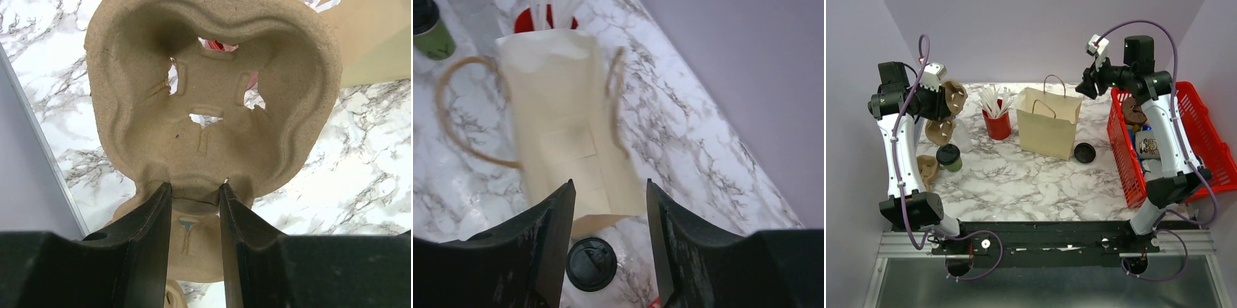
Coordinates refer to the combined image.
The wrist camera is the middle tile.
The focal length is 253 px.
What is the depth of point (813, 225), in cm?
53.6
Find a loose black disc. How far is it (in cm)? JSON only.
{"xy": [591, 264], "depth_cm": 46.0}
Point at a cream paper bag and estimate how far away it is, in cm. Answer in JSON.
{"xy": [564, 122], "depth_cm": 48.2}
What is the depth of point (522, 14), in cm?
42.3
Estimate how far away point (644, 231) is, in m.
0.502
